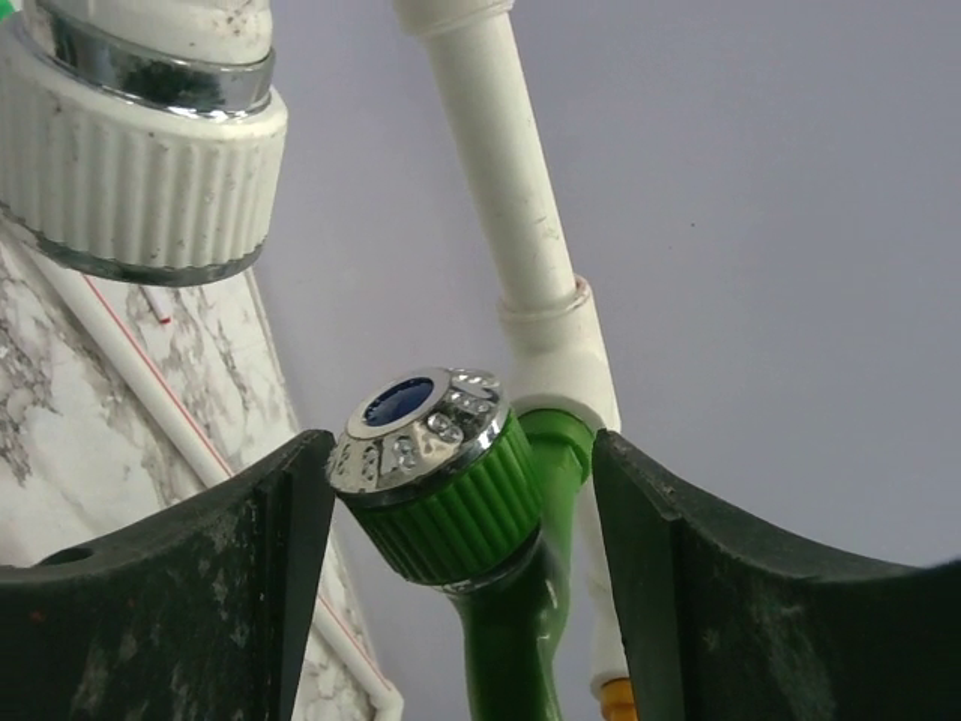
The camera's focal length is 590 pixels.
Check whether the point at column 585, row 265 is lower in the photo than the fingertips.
No.
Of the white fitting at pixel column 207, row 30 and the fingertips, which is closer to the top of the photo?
The white fitting at pixel column 207, row 30.
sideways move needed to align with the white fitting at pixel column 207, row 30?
2.8 cm left.
